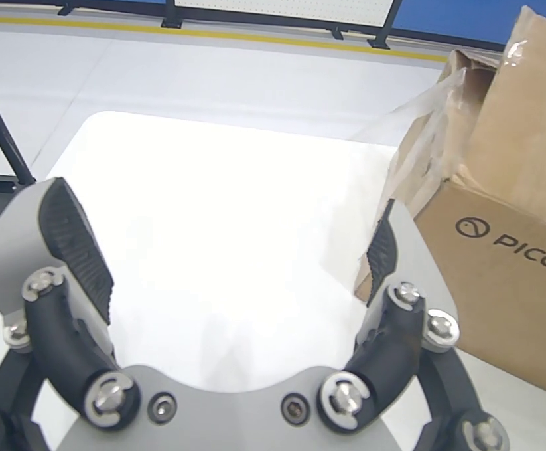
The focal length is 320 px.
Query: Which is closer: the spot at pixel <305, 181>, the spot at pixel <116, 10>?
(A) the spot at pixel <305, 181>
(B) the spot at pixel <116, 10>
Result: A
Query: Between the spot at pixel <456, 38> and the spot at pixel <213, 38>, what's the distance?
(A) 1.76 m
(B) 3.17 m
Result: A
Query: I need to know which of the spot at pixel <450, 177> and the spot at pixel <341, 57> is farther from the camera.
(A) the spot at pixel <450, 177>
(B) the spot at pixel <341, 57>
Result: B
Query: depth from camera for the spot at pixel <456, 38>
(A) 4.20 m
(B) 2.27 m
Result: B
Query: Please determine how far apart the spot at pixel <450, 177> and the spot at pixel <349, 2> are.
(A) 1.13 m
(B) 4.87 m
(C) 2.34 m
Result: C
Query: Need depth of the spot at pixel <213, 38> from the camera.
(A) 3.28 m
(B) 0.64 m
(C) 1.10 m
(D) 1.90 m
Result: D
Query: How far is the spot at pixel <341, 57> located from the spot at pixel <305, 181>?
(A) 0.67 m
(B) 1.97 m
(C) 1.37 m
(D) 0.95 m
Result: B
